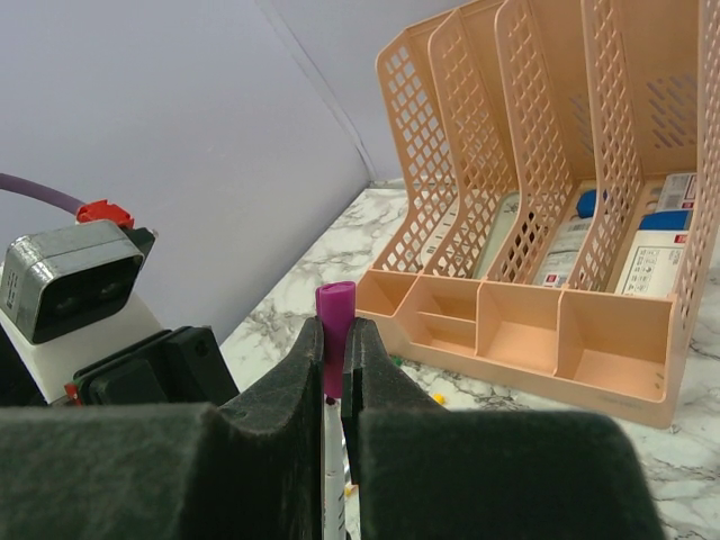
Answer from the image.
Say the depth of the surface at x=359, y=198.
91.7 centimeters
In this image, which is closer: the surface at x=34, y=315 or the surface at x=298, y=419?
The surface at x=298, y=419
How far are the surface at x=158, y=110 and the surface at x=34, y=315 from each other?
61.7 centimeters
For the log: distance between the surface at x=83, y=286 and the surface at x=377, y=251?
58.8 centimeters
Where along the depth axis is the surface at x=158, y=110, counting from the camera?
68.4 centimeters
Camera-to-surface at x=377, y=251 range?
74.1 centimeters
